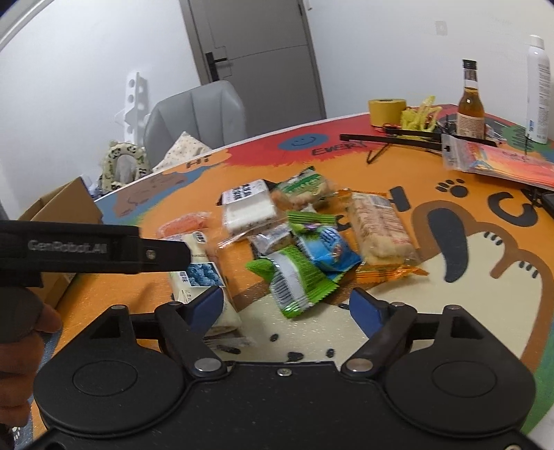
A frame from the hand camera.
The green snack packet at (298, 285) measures 4.5 centimeters across.
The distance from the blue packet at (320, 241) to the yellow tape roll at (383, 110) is 38.0 centimeters.
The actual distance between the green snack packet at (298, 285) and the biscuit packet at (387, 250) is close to 6.4 centimeters.
